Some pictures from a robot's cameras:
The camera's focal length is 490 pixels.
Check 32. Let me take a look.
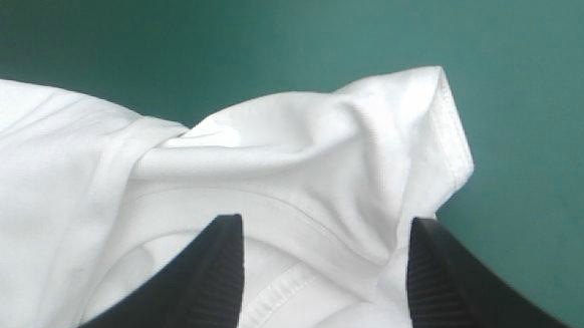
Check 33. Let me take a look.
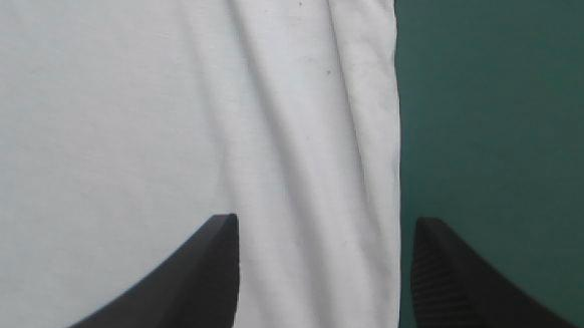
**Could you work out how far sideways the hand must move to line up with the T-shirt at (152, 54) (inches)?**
left: 4.8 inches

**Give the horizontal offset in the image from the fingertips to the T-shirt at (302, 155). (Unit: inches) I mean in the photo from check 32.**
left: 0.3 inches

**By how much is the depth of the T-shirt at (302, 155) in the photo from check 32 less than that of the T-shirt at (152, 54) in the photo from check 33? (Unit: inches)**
5.8 inches

